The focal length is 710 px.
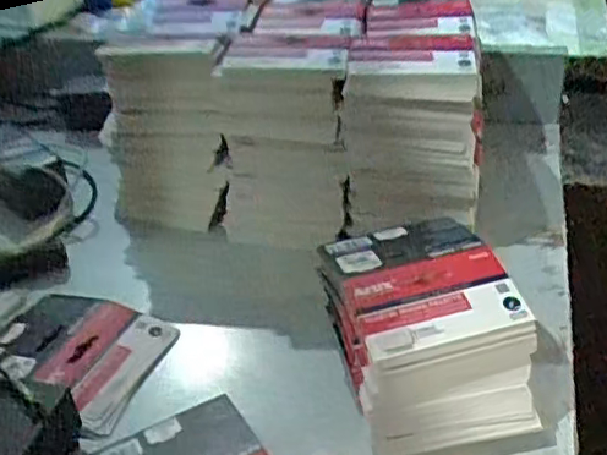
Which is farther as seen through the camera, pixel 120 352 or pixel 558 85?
pixel 558 85

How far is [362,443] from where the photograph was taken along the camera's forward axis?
0.450 metres

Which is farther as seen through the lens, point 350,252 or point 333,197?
point 333,197

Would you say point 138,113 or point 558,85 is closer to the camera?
point 138,113

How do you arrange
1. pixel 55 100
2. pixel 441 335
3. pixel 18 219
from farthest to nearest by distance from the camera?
pixel 55 100 → pixel 18 219 → pixel 441 335

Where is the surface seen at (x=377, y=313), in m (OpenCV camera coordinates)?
(0.045, 0.052, 0.426)

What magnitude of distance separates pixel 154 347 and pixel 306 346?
0.112m

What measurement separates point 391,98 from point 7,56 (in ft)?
1.861

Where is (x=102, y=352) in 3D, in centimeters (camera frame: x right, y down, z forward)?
(-14.6, 9.1, 51.9)

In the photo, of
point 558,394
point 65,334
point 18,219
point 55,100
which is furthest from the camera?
point 55,100

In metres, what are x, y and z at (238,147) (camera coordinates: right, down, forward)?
(-0.057, -0.070, 0.619)

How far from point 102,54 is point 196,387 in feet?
1.026

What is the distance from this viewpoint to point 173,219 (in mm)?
662

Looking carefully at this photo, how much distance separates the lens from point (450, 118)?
54.9 centimetres

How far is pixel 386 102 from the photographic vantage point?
0.552 metres

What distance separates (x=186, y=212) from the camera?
0.656 m

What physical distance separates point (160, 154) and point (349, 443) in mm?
320

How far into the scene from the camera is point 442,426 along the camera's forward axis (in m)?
0.423

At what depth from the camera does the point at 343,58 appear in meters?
0.578

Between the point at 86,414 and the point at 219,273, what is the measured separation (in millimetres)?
184

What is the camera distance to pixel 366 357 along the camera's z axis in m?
0.420

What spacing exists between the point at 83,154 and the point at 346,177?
1.053ft

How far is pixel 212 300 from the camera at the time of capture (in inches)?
23.46
